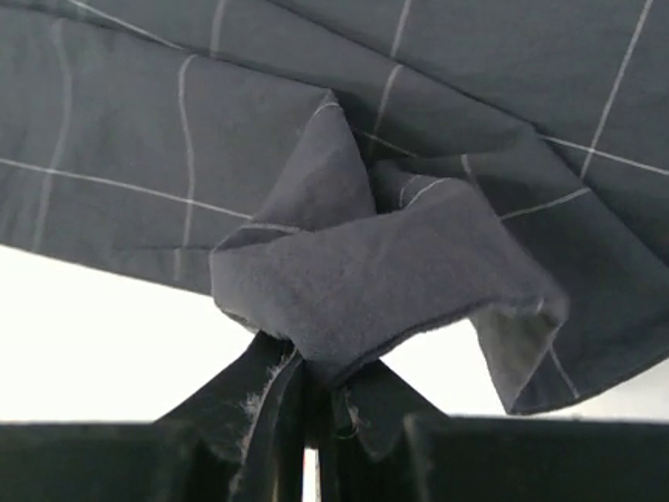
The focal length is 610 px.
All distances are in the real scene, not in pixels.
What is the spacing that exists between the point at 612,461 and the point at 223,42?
0.278m

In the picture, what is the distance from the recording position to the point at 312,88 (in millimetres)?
264

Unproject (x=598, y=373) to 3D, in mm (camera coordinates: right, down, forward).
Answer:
(102, 47, 235)

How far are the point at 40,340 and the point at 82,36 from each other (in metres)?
0.188

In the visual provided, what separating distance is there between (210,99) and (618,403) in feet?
0.718

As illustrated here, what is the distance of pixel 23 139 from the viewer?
339mm

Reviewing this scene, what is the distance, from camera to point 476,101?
0.241 metres

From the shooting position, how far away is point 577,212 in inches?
9.16

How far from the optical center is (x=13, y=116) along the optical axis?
1.112 ft

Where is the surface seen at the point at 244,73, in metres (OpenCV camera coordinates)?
(-0.041, -0.081, 0.274)

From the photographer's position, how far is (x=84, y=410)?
370mm

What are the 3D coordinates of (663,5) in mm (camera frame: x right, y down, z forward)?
(116, -87, 213)

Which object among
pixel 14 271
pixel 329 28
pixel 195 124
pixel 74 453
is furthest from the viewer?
pixel 14 271

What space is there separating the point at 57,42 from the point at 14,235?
0.118 metres

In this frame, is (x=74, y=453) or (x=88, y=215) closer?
(x=74, y=453)

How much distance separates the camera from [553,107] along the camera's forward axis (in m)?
0.233

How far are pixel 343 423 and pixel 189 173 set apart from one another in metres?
0.243

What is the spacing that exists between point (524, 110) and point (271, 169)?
11.3 centimetres

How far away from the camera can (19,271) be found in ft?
1.217

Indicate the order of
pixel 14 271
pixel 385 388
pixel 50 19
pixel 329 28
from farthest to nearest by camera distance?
pixel 14 271
pixel 50 19
pixel 329 28
pixel 385 388

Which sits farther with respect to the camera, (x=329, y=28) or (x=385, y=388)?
(x=329, y=28)

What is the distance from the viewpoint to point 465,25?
238mm
